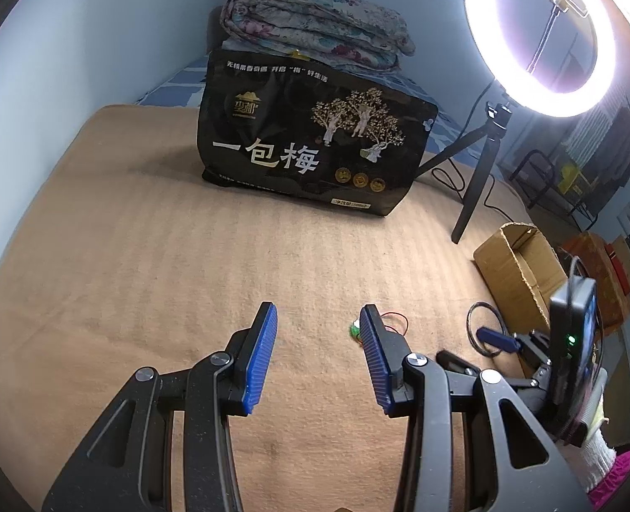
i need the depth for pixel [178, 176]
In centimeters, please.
approx. 25.9 centimeters

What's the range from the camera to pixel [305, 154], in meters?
approx. 0.247 meters

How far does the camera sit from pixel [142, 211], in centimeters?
approx. 21.8 centimeters

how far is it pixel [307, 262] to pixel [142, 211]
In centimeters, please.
approx. 17.8 centimeters

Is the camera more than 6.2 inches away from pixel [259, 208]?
yes

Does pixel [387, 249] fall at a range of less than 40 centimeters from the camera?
yes

